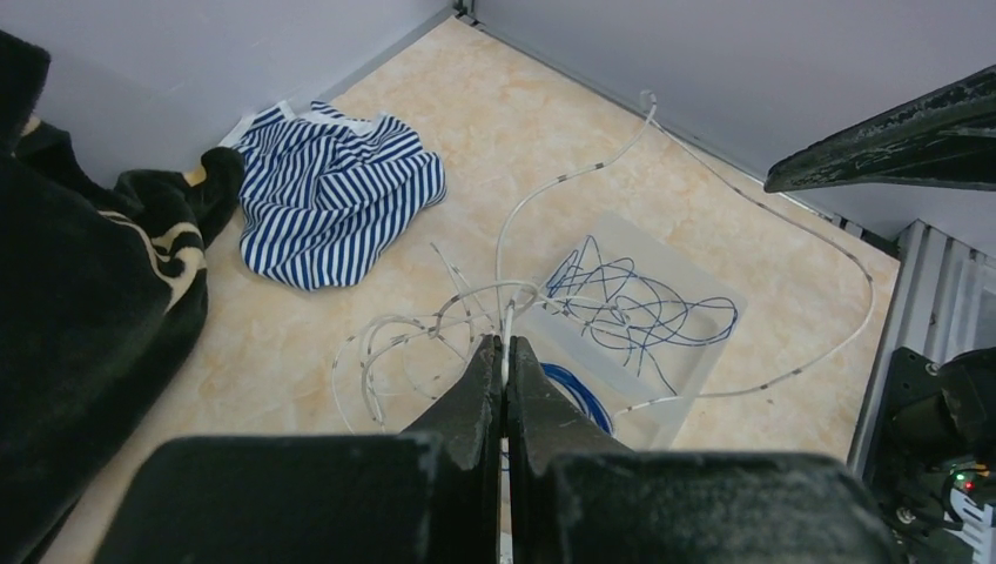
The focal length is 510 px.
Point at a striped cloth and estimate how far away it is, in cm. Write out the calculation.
Location: (343, 175)
Edges: (244, 207), (443, 172)
Size in pixels = sqrt((443 - 244)^2 + (207 - 172)^2) = 202 px
Real size ≈ 20.7 cm
Distance = focal length * real size / size in pixels = 510 * 20.7 / 202 = 52.3 cm
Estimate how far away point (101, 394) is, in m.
0.355
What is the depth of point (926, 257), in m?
0.635
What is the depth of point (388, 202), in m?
0.529
